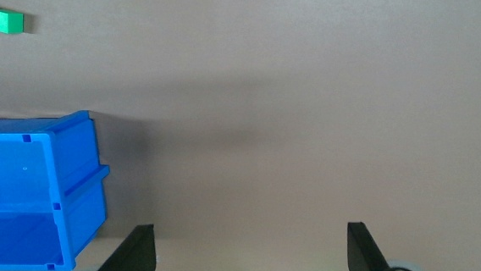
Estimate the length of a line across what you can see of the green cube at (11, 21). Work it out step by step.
Actual span: about 3.9 cm
Endpoints: (11, 11), (11, 33)
Span in pixels = 33 - 11 = 22 px
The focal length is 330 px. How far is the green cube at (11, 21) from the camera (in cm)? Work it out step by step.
Distance from the camera = focal length * actual span / span in pixels = 330 * 3.9 / 22 = 58.5 cm
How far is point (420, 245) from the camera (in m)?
0.68
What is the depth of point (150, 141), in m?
0.66
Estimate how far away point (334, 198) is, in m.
0.67
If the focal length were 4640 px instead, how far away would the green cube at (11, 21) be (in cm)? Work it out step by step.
Distance from the camera = focal length * actual span / span in pixels = 4640 * 3.9 / 22 = 822.5 cm
